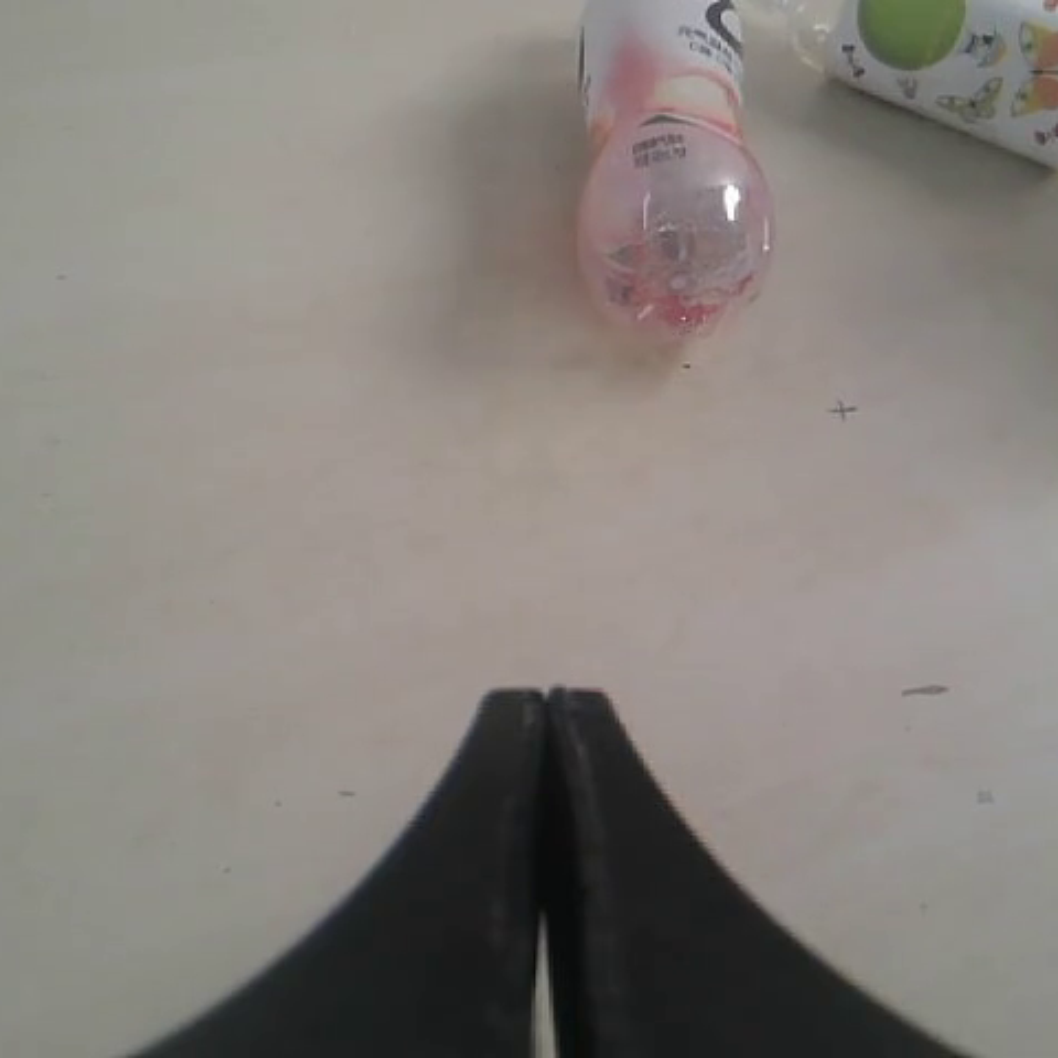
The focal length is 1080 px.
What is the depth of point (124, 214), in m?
0.407
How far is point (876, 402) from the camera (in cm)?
37.9
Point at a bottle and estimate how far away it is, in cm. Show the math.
Pixel: (673, 210)
Endpoints: (589, 171), (761, 171)
Apparent size = 761 - 589 = 172 px
Actual size ≈ 5.6 cm
Depth = focal length × actual size / apparent size = 1080 × 5.6 / 172 = 35.2 cm
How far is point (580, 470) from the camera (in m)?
0.350
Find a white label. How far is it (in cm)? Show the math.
Pixel: (653, 56)
Endpoints: (580, 72), (741, 72)
Apparent size = 741 - 580 = 161 px
Actual size ≈ 6.0 cm
Depth = focal length × actual size / apparent size = 1080 × 6.0 / 161 = 40.2 cm
